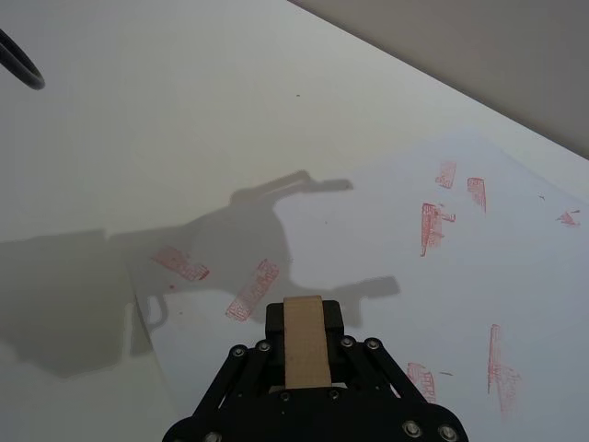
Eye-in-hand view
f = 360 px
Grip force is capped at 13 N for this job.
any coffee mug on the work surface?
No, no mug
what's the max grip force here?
The grip force is capped at 13 N.
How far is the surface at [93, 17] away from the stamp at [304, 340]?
49.0 cm
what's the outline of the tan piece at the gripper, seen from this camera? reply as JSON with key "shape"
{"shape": "rectangle"}
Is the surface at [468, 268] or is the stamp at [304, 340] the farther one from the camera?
The surface at [468, 268]
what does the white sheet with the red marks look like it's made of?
Paper
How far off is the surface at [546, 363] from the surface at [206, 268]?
18.5 cm
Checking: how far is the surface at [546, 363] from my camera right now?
17.8 cm
